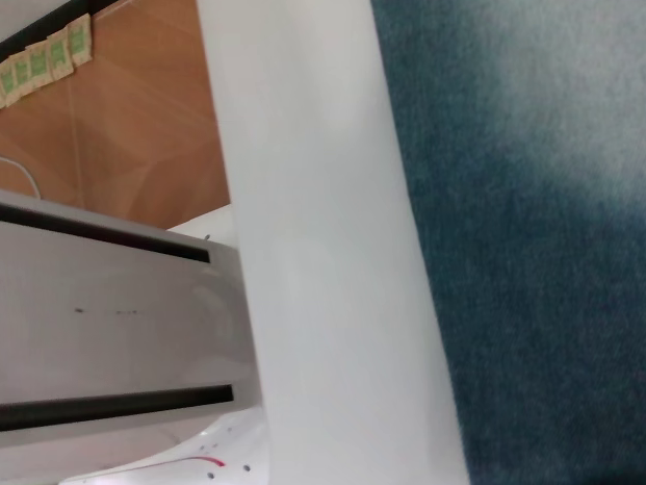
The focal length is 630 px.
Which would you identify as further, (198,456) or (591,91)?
(198,456)

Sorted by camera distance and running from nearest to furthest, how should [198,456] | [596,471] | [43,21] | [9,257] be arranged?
[596,471] < [9,257] < [198,456] < [43,21]

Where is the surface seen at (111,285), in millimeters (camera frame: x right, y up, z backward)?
(-186, -38, -562)

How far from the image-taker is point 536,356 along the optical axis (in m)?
0.221

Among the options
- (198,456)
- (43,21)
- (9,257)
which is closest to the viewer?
(9,257)

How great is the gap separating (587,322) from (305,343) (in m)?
0.110

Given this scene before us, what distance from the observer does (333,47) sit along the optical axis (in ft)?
0.909

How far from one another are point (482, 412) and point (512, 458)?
18 millimetres

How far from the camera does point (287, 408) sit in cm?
26.4

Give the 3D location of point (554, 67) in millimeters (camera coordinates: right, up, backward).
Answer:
(85, 64, -232)

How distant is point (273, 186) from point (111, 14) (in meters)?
1.306

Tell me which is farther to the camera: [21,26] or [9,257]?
[21,26]

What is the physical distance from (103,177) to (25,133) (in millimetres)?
281

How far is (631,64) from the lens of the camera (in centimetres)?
22.0

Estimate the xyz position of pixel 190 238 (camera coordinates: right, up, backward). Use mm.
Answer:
(-147, 4, -702)

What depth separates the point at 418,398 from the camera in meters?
0.239

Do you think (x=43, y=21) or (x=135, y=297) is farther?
(x=43, y=21)

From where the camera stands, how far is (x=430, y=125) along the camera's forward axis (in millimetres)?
250

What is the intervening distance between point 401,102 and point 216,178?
995 millimetres

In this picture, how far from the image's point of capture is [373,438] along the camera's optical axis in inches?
9.65

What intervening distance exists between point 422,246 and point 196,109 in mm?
1097

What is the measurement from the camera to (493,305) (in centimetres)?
23.0

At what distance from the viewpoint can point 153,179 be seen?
1296mm
